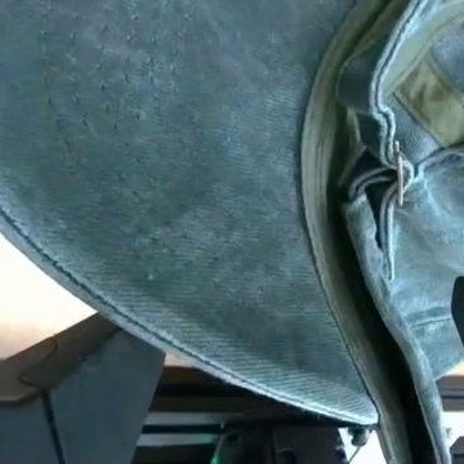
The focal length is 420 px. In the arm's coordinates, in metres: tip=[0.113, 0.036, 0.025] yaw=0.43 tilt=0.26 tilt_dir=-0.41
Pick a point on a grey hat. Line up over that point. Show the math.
Grey hat: at (179, 133)
Going straight down, the gripper lands at: (320, 290)
Error right in the picture ≈ -0.032 m
Error up in the picture ≈ 0.043 m
Picture right, in the arm's axes = (cos(yaw), sin(yaw)) = (cos(0.43), sin(0.43)) = (0.909, 0.417)
Picture up, in the arm's axes = (-sin(yaw), cos(yaw)) = (-0.417, 0.909)
Move = error right × picture right + error up × picture up = -0.032 × (0.909, 0.417) + 0.043 × (-0.417, 0.909) = (-0.047, 0.026) m
New position = tip + move = (0.113, 0.036) + (-0.047, 0.026) = (0.066, 0.062) m
Length of the move = √((-0.047)² + 0.026²) = 0.054 m
Lined up to begin with (within 0.02 m)? 0.054 ≥ 0.02, so no
